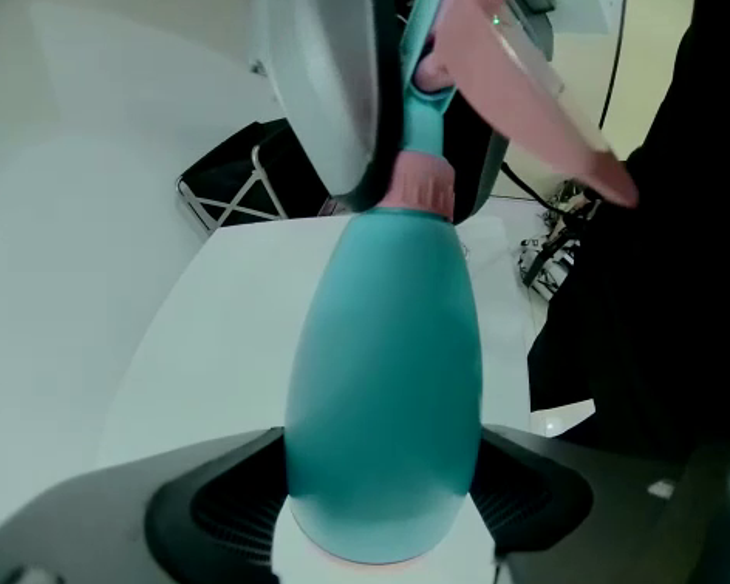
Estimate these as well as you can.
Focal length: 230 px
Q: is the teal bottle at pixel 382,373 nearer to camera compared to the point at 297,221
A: Yes
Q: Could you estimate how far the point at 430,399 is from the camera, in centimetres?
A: The point at 430,399 has a depth from the camera of 5.1 centimetres.
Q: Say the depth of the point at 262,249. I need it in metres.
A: In this image, the depth of the point at 262,249 is roughly 0.403 metres.
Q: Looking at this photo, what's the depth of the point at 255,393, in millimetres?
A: The depth of the point at 255,393 is 239 millimetres.
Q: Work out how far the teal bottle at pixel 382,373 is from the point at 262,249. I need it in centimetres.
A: The teal bottle at pixel 382,373 and the point at 262,249 are 41.0 centimetres apart.
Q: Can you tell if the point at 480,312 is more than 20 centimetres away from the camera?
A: Yes
